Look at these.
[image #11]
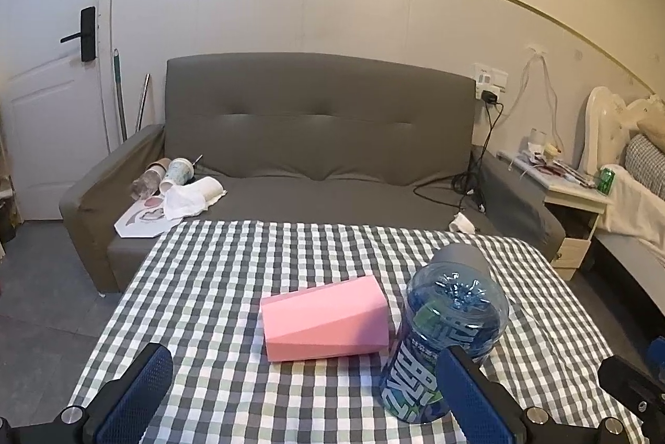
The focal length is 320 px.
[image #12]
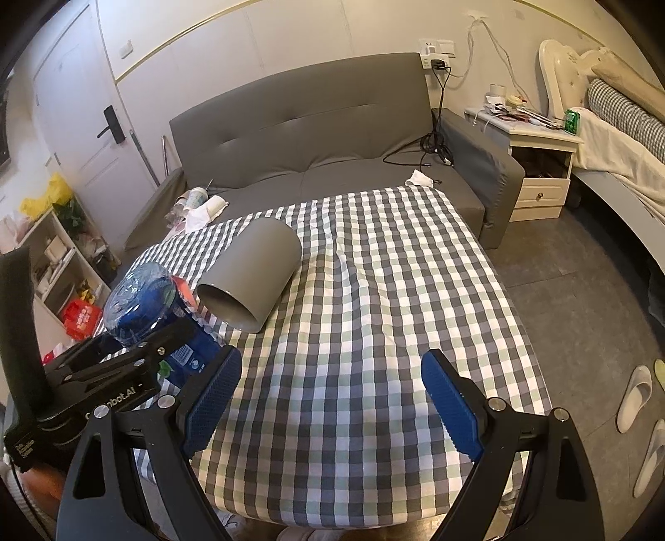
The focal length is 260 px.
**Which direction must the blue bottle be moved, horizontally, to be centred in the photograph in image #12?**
right

